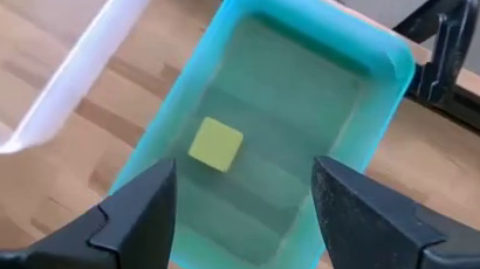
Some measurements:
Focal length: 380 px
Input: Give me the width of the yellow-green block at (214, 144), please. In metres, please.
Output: 0.032
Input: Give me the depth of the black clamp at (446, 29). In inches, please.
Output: 11.0
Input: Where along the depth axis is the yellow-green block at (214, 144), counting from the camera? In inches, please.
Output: 10.5
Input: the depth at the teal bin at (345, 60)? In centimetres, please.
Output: 29.6
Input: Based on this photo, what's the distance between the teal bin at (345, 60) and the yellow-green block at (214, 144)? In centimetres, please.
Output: 12.4
